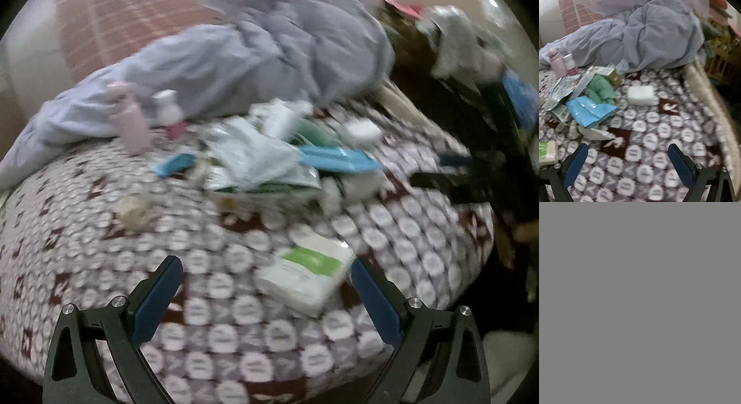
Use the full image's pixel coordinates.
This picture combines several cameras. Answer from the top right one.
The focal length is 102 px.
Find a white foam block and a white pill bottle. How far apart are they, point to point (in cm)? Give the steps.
White foam block: pixel (640, 95), depth: about 20.8 cm
White pill bottle: pixel (569, 63), depth: about 34.8 cm
Difference across the image: about 32.9 cm
Depth difference = 34.8 - 20.8 = 14.0 cm
Distance = sqrt(difference across the image^2 + depth difference^2) = sqrt(32.9^2 + 14.0^2) = 35.8 cm
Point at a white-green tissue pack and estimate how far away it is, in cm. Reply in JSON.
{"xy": [542, 152], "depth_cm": 14.5}
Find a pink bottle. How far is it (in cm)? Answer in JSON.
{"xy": [556, 63], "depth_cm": 34.5}
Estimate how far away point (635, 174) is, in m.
0.130
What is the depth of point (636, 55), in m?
0.269
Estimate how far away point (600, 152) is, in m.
0.164
